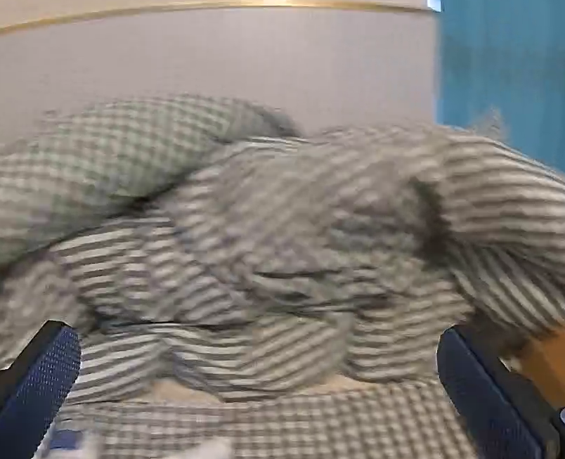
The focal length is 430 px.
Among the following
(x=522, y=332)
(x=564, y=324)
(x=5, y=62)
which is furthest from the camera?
(x=5, y=62)

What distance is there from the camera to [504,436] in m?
0.08

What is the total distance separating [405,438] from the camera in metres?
0.48

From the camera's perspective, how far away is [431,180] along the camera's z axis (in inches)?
18.24

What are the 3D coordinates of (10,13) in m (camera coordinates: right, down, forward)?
(-0.871, -0.684, 1.065)

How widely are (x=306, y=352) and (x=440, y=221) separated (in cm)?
24.1

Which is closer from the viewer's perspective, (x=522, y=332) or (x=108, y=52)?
(x=522, y=332)

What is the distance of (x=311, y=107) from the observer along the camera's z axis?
134.4 centimetres

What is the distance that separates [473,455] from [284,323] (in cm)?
30.5

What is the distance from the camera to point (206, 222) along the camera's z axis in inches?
21.33

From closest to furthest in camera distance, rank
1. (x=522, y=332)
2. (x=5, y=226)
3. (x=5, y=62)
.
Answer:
(x=5, y=226) → (x=522, y=332) → (x=5, y=62)

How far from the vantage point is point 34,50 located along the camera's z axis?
3.700 feet

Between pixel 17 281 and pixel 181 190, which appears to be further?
pixel 181 190

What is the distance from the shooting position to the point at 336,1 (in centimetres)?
122.5

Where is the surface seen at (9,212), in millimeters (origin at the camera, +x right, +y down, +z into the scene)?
(-295, -14, 404)

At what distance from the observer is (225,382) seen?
54.8cm

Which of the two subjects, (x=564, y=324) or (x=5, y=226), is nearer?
(x=5, y=226)

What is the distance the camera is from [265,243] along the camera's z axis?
50.6 cm

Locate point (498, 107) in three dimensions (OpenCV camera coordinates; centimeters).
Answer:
(85.0, -45.9, 149.7)

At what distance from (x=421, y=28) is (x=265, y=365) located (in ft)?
4.02

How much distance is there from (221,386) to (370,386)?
206 millimetres

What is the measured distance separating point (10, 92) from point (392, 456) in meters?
1.43

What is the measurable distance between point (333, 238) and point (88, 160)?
0.991 ft
